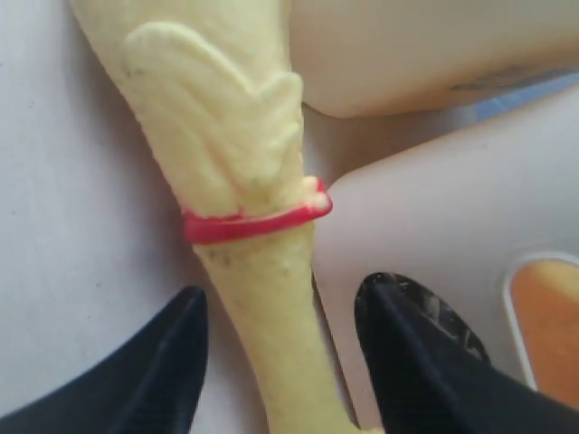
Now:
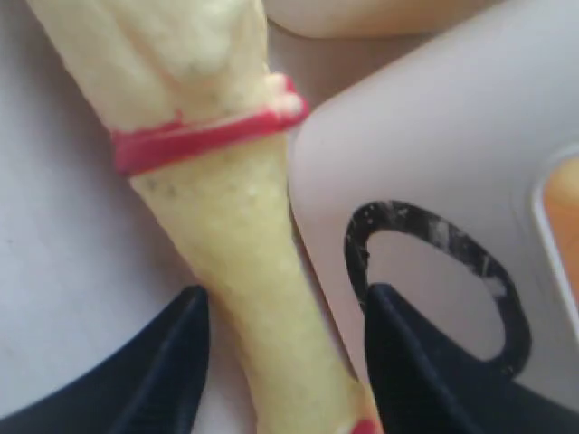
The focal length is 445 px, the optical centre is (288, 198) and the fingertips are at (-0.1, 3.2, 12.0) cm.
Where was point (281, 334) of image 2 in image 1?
[300, 381]
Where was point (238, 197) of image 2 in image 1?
[275, 269]
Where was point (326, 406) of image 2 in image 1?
out of view
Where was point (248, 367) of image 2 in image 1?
[269, 405]
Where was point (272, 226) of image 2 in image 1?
[299, 293]
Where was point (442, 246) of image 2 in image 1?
[434, 317]
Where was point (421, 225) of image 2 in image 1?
[418, 297]
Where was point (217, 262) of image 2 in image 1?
[256, 319]
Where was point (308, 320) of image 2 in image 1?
[321, 371]
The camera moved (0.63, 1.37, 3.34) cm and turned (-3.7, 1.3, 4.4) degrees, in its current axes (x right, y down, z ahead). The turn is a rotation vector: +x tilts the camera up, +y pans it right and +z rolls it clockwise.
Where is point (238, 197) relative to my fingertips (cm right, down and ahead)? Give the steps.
In image 1: (275, 269)
Lens distortion: small
Without the rotation = (275, 269) rotated by (3.7, -1.3, -4.4) degrees = (269, 241)
Shift in y = 241 - 197 = 44 px
Pixels from centre = 241 - 198 = 43 px
Depth = (focal length × move down - pixels from centre × move ahead) / shift = (445 × 1.37 - 43 × 3.34) / 44 = (609.65 - 143.62) / 44 = 466.03 / 44 = 10.6 cm
Right of the camera = (x - centre x) × depth / focal length = (238 - 288) × 10.6 / 445 = -1.2 cm
Down from the camera = (y - centre y) × depth / focal length = (197 - 198) × 10.6 / 445 = 0.0 cm
Offset = (right, down, depth) - fingertips = (-1.2, 0.0, 10.6) - (-0.1, 3.2, 12.0) = (-1.1, -3.2, -1.4) cm
Between the fingers? no
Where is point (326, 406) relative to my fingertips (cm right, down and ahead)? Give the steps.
In image 1: out of view, so can't triangulate
Depth ≈ 12.4 cm
Right of the camera = (x - centre x) × depth / focal length = (326 - 288) × 12.4 / 445 = 1.1 cm
Down from the camera = (y - centre y) × depth / focal length = (406 - 198) × 12.4 / 445 = 5.8 cm
Offset = (right, down, depth) - fingertips = (1.1, 5.8, 12.4) - (-0.1, 3.2, 12.0) = (1.2, 2.6, 0.4) cm
Between the fingers? no
